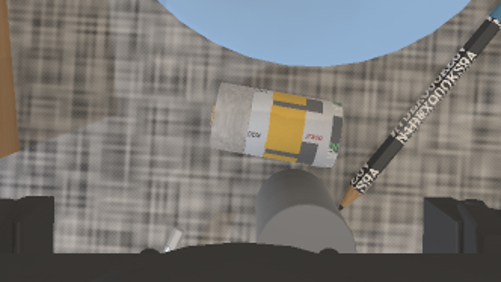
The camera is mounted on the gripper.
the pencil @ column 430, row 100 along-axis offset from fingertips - 126 mm
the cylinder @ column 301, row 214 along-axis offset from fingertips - 64 mm
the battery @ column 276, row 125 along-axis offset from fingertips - 103 mm
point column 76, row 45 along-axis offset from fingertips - 139 mm
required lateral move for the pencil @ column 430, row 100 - Right
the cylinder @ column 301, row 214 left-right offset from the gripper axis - Right by 24 mm
